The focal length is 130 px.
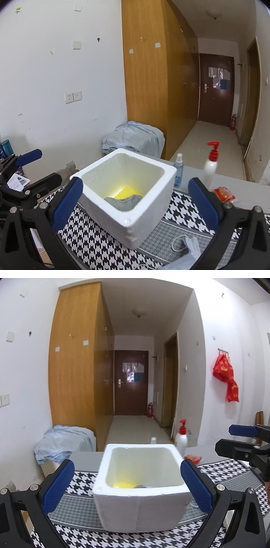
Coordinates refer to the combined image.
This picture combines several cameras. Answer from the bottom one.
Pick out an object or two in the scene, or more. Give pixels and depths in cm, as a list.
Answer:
- crumpled pale-blue sheet [64,442]: 109.4 cm

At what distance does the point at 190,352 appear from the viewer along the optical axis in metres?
1.603

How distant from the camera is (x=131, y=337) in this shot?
137.84 inches

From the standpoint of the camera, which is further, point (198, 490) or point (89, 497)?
point (89, 497)

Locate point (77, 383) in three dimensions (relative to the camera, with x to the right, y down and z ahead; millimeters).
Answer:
(-635, -340, 1309)

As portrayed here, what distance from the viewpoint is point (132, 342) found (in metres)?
3.543

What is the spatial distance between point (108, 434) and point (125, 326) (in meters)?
2.761

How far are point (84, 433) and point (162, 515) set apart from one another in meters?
1.283

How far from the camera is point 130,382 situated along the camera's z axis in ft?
12.546

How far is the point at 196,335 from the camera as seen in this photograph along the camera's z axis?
4.359ft

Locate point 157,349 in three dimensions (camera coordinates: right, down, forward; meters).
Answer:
(0.655, -1.767, 3.223)

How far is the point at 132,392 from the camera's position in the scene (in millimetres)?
3905

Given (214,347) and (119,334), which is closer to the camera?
(214,347)

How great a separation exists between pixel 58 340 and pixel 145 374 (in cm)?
293.7

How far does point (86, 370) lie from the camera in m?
1.282

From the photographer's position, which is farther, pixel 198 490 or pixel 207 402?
pixel 207 402

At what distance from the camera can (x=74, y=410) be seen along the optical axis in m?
1.379

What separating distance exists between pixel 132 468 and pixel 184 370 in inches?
74.38
